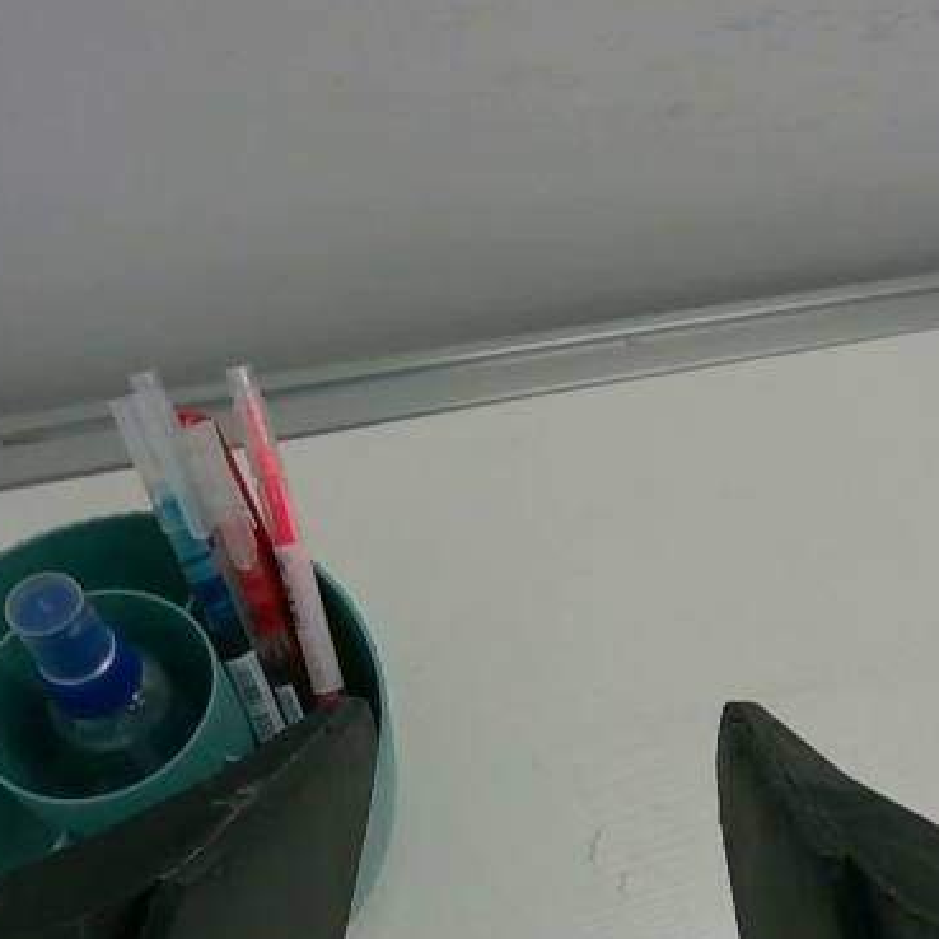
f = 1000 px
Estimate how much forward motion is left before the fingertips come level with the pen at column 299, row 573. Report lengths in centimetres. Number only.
11.7
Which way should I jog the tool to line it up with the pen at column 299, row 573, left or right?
left
